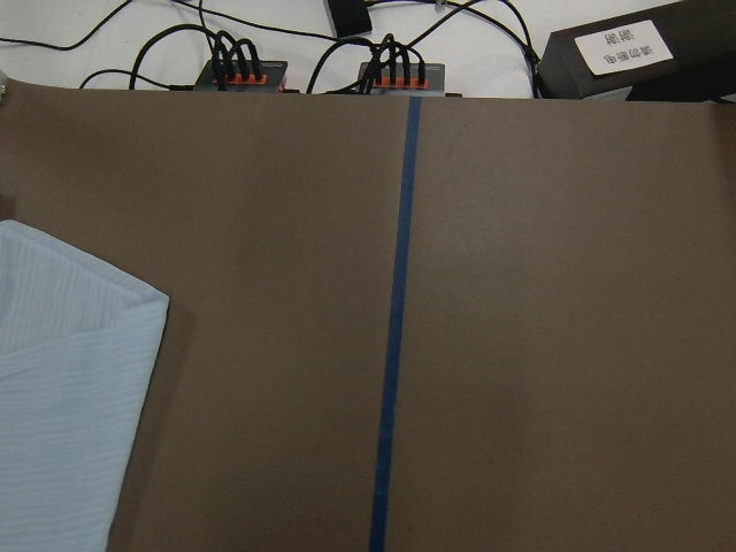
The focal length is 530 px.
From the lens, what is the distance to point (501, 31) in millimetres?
609

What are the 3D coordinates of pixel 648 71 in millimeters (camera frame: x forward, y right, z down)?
(499, 262, -191)

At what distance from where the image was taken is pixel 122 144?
0.466 m

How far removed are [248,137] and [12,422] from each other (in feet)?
0.938

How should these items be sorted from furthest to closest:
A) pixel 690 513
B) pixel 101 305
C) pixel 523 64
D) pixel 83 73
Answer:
1. pixel 83 73
2. pixel 523 64
3. pixel 101 305
4. pixel 690 513

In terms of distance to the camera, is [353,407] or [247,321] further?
[247,321]

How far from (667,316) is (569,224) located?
0.317 feet

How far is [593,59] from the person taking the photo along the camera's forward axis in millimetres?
506

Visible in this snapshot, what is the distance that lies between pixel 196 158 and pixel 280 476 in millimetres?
270

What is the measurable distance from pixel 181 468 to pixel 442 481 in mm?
180

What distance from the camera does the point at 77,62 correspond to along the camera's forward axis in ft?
2.087

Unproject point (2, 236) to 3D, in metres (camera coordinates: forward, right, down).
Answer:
(0.440, -0.304, -0.032)

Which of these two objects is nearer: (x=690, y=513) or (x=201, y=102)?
(x=690, y=513)

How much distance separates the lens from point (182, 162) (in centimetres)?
45.6

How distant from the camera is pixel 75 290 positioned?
42.0cm

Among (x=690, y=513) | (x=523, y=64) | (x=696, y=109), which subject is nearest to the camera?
(x=690, y=513)

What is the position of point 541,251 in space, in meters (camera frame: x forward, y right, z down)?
(0.409, 0.132, -0.018)

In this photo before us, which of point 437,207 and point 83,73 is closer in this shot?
point 437,207

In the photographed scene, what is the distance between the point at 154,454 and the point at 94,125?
293mm

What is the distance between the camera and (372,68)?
528 millimetres

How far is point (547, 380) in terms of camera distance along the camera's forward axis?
0.376m

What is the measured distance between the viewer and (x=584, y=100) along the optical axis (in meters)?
0.452

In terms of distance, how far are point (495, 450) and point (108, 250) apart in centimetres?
33.6
